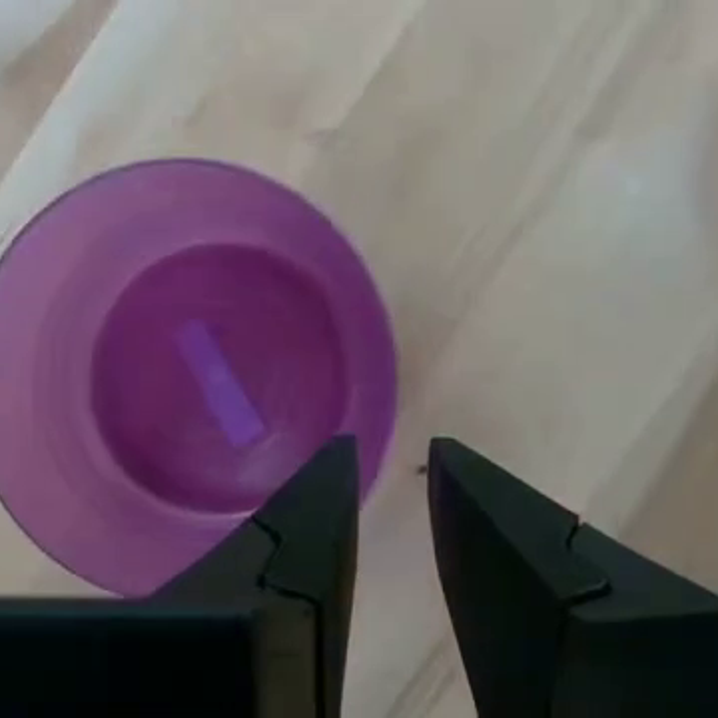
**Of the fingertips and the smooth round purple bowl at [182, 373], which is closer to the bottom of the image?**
The fingertips.

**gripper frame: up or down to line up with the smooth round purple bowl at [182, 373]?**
Down.

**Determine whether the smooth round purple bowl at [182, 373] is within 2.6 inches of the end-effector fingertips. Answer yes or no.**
No.

